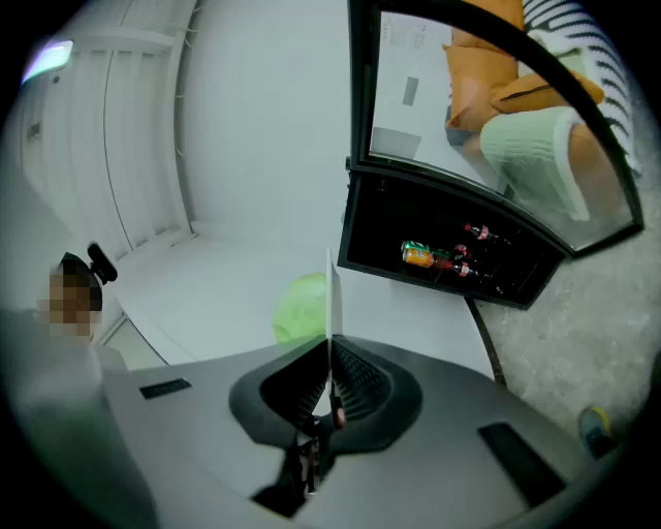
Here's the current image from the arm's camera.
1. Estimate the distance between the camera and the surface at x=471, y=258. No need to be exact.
51 centimetres
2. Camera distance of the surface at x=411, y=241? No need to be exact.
64 centimetres
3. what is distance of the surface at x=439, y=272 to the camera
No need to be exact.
54 centimetres
